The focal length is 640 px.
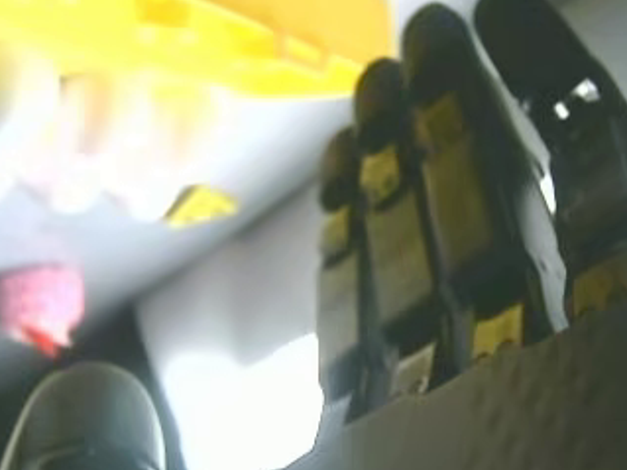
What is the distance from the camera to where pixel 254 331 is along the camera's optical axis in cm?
59.8

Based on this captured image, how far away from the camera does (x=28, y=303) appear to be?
0.523m

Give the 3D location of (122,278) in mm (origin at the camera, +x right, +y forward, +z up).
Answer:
(-176, 622, -41)

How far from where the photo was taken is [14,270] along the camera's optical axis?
52.8 centimetres

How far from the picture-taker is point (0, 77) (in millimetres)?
255

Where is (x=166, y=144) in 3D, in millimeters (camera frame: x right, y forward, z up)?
(-70, 325, 43)

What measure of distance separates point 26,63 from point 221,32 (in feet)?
0.241

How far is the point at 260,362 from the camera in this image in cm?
59.5

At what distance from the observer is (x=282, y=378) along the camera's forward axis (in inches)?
22.82

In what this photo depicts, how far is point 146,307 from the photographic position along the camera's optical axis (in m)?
0.689

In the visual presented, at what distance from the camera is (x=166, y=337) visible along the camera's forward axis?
2.201 feet

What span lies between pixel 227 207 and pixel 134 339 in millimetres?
258

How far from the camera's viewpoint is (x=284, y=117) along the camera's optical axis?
44.2 centimetres

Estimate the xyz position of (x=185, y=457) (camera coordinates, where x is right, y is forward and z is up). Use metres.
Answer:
(-0.127, 0.651, -0.223)
